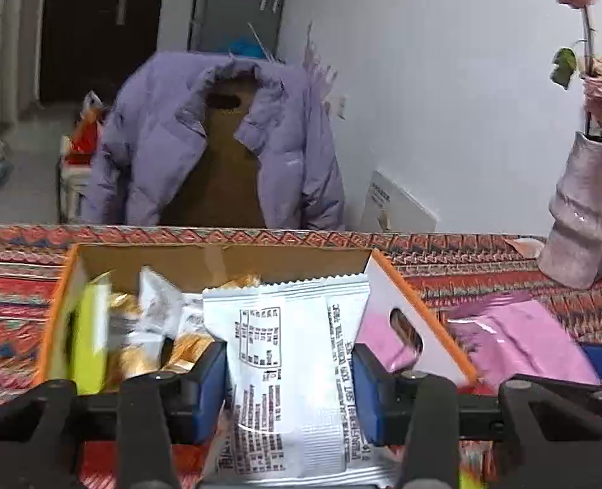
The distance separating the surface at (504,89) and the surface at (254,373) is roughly 109.4 cm.
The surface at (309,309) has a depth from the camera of 15.1 cm.
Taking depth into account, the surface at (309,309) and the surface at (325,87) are 208.0 cm apart.
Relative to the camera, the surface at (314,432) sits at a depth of 12.0 cm.
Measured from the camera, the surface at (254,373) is 13.3 cm away.
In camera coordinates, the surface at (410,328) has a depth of 44.6 cm.
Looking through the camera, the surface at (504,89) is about 101.8 cm away.
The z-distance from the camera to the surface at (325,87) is 209.2 cm.
